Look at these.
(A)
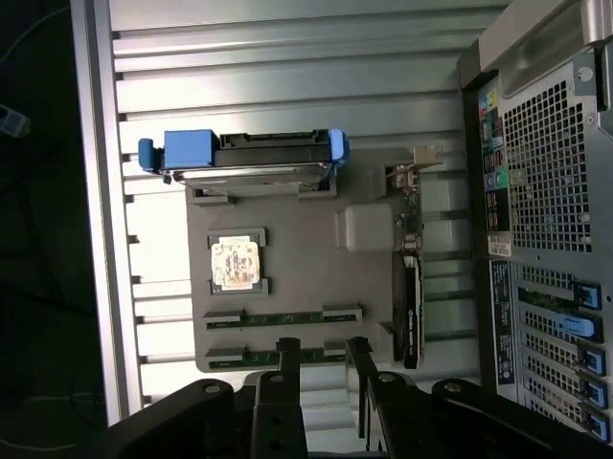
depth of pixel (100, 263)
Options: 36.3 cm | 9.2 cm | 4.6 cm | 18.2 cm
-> 36.3 cm
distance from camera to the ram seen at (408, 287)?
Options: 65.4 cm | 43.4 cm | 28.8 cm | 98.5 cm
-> 28.8 cm
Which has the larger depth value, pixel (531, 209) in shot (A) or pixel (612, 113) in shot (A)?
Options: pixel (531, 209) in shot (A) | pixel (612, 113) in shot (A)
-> pixel (531, 209) in shot (A)
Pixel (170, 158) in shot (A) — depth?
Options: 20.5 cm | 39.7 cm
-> 20.5 cm
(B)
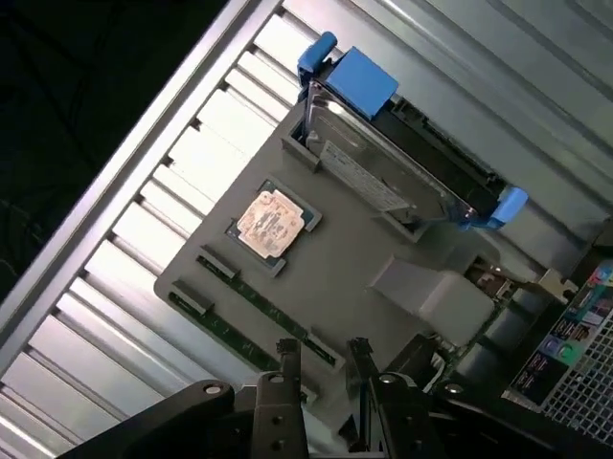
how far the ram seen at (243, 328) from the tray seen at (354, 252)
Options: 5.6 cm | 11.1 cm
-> 11.1 cm
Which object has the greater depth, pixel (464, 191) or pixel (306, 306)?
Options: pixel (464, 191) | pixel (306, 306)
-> pixel (306, 306)
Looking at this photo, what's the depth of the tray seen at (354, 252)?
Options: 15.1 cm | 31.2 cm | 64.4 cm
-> 31.2 cm
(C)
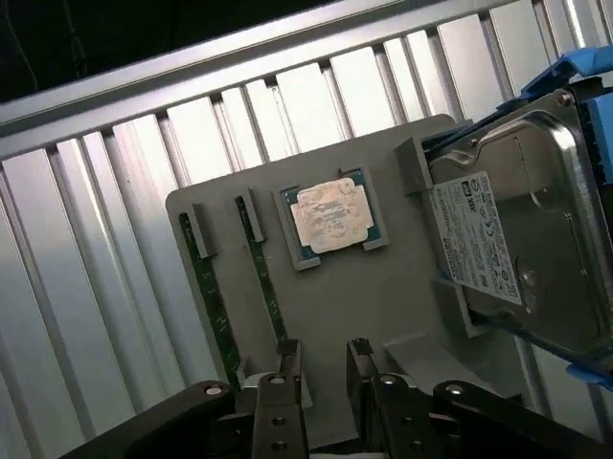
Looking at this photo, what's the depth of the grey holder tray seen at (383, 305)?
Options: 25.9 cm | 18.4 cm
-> 25.9 cm
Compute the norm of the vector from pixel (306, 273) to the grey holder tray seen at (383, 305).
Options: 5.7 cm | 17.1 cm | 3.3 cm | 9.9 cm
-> 5.7 cm
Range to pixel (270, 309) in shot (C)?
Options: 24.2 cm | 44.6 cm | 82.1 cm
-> 24.2 cm
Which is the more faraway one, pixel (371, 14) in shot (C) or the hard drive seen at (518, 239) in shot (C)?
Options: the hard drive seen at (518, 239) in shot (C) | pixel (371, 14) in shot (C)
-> pixel (371, 14) in shot (C)
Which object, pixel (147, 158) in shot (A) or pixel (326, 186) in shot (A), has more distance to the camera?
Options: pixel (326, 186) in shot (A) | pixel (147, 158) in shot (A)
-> pixel (326, 186) in shot (A)
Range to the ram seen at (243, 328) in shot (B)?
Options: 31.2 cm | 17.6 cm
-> 31.2 cm
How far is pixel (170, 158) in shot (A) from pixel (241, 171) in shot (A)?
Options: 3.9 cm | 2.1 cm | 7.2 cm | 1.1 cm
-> 3.9 cm
